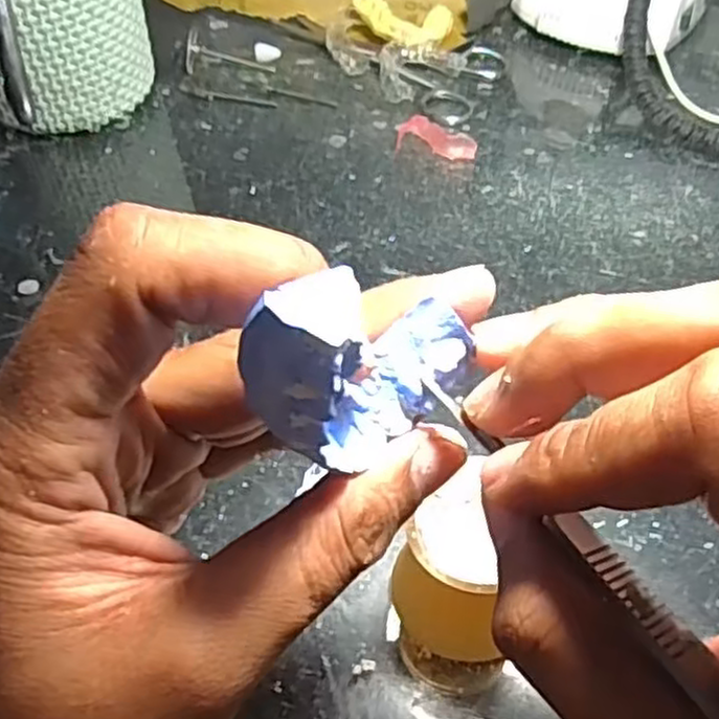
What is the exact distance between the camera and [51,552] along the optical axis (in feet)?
0.440

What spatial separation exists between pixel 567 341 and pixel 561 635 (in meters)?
0.050

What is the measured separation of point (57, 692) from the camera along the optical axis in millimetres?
134

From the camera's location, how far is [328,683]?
0.241 meters

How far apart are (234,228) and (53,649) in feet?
0.250

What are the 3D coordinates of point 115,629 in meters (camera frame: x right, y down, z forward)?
(-0.042, 0.047, 0.137)

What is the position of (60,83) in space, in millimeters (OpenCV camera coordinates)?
(-137, -127, 391)

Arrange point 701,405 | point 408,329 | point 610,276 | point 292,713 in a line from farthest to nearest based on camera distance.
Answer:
point 610,276
point 292,713
point 408,329
point 701,405

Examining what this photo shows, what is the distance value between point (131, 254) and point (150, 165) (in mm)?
300

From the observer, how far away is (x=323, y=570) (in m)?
0.146

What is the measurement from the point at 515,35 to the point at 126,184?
9.70 inches

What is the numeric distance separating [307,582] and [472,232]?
0.849 ft

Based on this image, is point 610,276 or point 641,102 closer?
point 610,276

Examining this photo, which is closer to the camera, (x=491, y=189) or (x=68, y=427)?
(x=68, y=427)

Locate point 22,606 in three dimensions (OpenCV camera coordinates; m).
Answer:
(-0.055, 0.041, 0.132)

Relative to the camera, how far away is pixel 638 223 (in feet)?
1.239

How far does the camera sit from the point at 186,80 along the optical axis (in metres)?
0.448

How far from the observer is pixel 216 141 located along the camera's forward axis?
0.417 metres

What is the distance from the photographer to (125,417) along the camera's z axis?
0.145 m

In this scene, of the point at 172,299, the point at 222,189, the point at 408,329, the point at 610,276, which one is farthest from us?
the point at 222,189

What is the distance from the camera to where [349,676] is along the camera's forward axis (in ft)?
0.793

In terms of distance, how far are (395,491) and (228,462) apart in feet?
0.188

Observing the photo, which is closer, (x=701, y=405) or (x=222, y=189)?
(x=701, y=405)
